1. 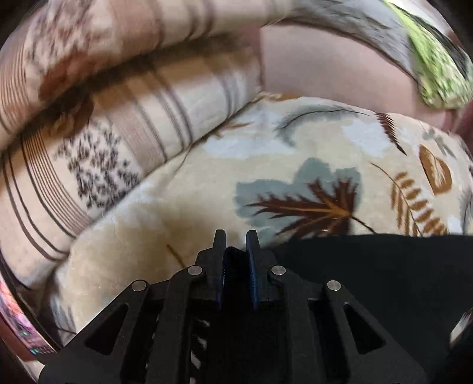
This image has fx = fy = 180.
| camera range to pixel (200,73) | 16.8 cm |
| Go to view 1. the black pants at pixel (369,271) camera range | 10.7 cm |
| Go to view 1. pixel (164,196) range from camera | 17.3 cm |
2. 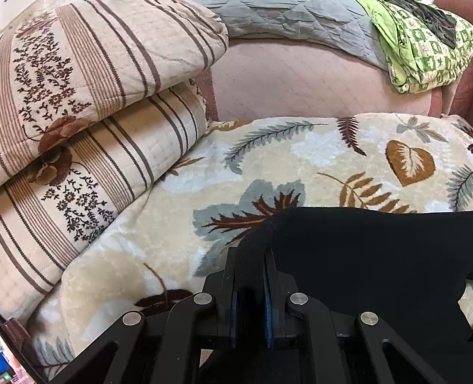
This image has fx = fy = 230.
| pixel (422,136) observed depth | 39.7 cm |
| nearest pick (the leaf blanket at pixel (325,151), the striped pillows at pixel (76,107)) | the striped pillows |
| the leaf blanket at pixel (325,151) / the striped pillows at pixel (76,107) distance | 35.6 cm |
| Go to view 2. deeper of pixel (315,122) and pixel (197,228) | pixel (315,122) |
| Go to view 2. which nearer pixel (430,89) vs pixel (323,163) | pixel (323,163) |
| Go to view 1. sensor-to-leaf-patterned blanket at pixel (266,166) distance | 20.0 cm |
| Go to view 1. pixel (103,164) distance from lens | 12.8 cm |
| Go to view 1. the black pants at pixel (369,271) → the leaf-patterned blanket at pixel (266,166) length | 15.2 cm |
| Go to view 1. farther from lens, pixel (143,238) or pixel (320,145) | pixel (320,145) |
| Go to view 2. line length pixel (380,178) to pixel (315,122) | 21.0 cm |
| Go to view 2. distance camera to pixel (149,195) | 31.4 cm |
